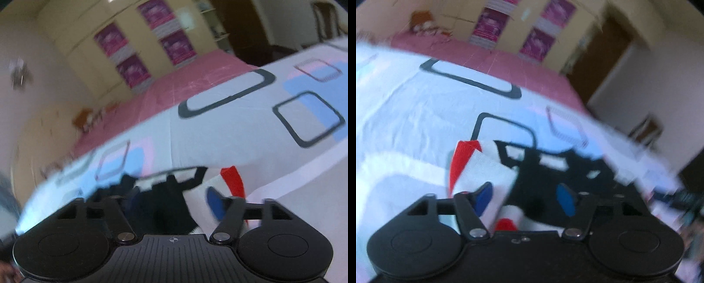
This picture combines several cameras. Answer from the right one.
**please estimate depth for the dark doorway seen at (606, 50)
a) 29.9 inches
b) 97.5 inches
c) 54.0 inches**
b) 97.5 inches

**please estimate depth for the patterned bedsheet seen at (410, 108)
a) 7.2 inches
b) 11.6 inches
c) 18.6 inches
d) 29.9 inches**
a) 7.2 inches

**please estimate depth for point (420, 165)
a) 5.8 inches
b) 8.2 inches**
a) 5.8 inches

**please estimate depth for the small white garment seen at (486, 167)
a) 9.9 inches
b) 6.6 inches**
b) 6.6 inches

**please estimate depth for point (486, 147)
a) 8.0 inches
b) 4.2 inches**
a) 8.0 inches

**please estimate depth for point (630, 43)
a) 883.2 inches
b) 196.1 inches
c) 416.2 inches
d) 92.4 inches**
d) 92.4 inches

